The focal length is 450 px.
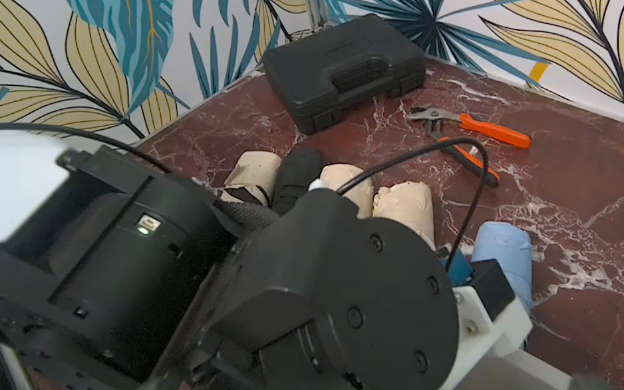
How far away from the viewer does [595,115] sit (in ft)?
2.00

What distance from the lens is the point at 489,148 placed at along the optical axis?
60.9 centimetres

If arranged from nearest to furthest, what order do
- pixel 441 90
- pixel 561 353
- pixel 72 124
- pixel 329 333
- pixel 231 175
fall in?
pixel 329 333
pixel 561 353
pixel 231 175
pixel 441 90
pixel 72 124

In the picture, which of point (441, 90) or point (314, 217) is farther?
point (441, 90)

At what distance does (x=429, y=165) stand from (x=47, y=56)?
0.59 metres

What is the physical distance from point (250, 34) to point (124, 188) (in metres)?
0.80

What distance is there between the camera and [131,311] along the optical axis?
0.18m

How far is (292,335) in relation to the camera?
0.15 m

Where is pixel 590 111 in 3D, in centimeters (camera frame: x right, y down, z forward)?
(42.6, -11.8, 62.4)

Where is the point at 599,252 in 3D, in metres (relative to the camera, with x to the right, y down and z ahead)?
(0.323, 0.060, 0.471)

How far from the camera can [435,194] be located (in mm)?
579

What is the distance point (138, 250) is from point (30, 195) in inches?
1.73

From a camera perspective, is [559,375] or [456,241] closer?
[559,375]

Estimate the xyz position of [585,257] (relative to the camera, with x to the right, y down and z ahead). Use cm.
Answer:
(30.5, 6.5, 47.1)

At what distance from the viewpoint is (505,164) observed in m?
0.58

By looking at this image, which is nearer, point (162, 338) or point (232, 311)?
point (232, 311)

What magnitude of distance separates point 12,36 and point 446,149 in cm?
64.0

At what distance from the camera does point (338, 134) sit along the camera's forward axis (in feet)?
2.30

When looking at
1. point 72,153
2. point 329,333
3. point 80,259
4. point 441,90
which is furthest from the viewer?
point 441,90

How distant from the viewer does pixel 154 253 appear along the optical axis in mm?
191

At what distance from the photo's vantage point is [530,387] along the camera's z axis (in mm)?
282

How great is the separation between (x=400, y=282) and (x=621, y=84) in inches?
24.87

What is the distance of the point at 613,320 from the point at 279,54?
0.60 metres
